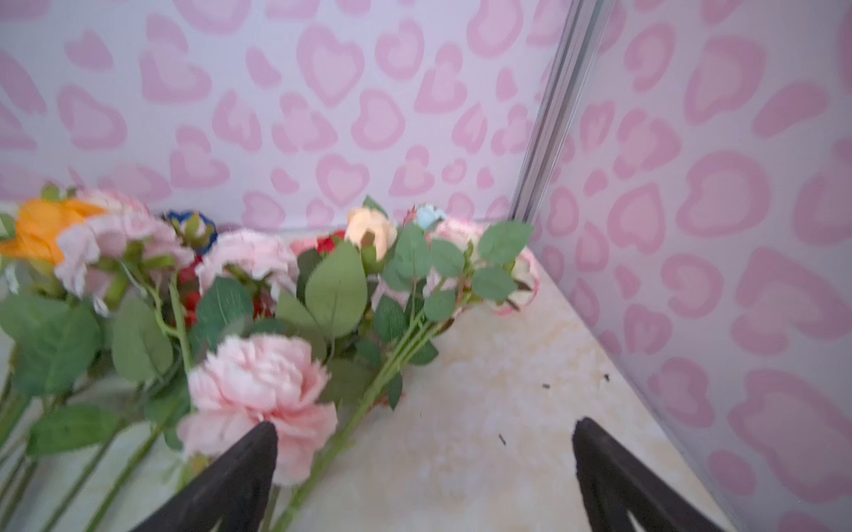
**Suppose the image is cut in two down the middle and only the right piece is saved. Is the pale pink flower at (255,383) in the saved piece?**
no

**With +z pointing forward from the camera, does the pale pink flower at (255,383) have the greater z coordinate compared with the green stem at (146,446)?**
no

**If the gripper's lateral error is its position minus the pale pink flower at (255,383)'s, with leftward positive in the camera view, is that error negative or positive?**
negative

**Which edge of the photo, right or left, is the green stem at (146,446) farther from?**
right

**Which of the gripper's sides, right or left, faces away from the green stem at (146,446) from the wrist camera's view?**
right

